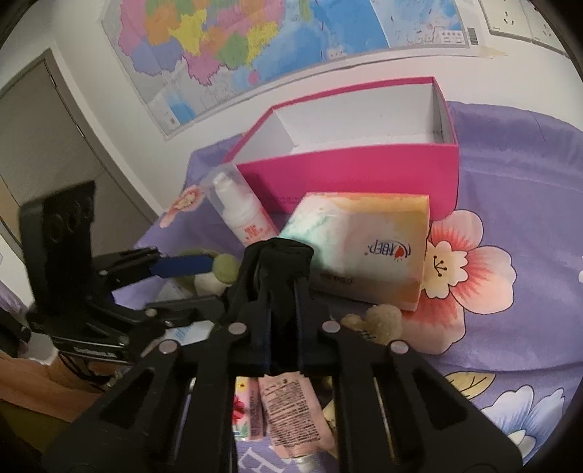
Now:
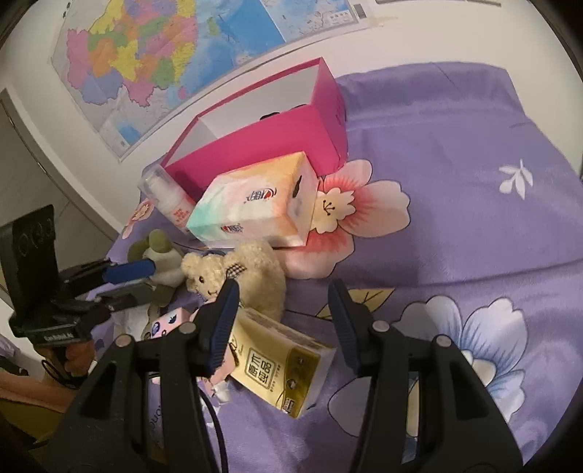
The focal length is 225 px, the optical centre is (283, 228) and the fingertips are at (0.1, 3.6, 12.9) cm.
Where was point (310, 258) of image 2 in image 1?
[424, 331]
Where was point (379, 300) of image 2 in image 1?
[482, 387]
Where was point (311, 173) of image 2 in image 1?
[428, 222]
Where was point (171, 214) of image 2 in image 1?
[241, 229]
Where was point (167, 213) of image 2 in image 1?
[235, 227]
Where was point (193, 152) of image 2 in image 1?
[277, 158]
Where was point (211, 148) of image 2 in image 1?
[303, 159]
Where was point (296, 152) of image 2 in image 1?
[420, 195]
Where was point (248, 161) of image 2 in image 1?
[352, 186]
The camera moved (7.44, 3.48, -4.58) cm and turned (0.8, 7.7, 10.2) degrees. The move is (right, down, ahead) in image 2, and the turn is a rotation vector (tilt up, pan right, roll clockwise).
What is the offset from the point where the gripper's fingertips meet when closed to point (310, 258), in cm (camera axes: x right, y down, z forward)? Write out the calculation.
Same point in image 1: (424, 331)
Lens distortion: too large to triangulate
Depth by eye ≈ 18.7 cm
Right of the camera = (x − centre x) × depth / focal length = (310 − 283) × 18.7 / 225 = 2.2 cm
Down from the camera = (y − centre y) × depth / focal length = (258 − 228) × 18.7 / 225 = 2.5 cm
Offset = (right, down, depth) − fingertips = (2.2, 2.5, 18.7) − (0.1, 3.6, 12.9) = (2.1, -1.1, 5.8) cm
Between the fingers? no
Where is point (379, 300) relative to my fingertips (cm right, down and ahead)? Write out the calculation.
Same point in image 1: (482, 387)
Lens distortion: too large to triangulate
Depth by eye ≈ 13.6 cm
Right of the camera ≈ 6.5 cm
Down from the camera ≈ 4.8 cm
Offset = (right, down, depth) − fingertips = (6.5, 4.8, 13.6) − (0.1, 3.6, 12.9) = (6.4, 1.2, 0.7) cm
Between the fingers? no
